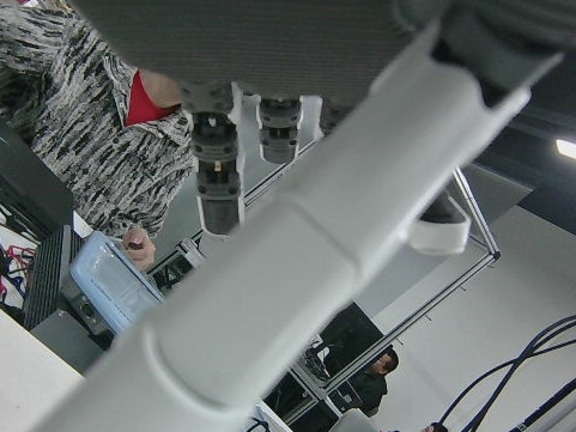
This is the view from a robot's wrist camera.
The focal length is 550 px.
[request] Report the depth value at pixel [551, 30]. I need it in inches. Round it. Reply in plain English.
[reply] I'd say 3 inches.
[request] What's nearer the camera in this picture, pixel [404, 154] or pixel [18, 406]? Reply in plain English.
[reply] Pixel [404, 154] is nearer the lens.
[request] Would pixel [254, 352] be farther from the viewpoint than pixel [76, 59]?
[reply] No.
[request] Now determine: pixel [382, 67] or pixel [56, 84], which is farther from the camera? Reply in plain English.
[reply] pixel [56, 84]
